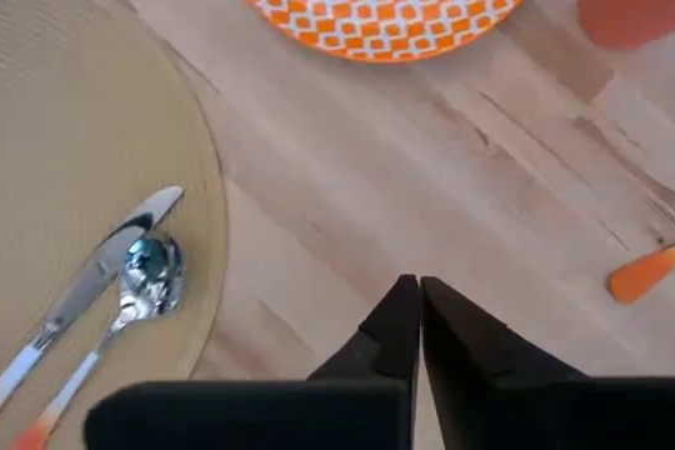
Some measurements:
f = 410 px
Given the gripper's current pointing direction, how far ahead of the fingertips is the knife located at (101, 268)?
Approx. 13.3 cm.
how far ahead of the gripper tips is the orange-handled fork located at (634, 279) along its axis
Approx. 13.4 cm.
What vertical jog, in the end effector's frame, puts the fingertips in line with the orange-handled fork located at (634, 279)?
6.7 cm down.
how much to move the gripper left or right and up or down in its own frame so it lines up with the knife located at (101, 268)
19.1 cm left, 5.9 cm down.
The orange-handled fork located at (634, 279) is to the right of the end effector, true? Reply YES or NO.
YES.
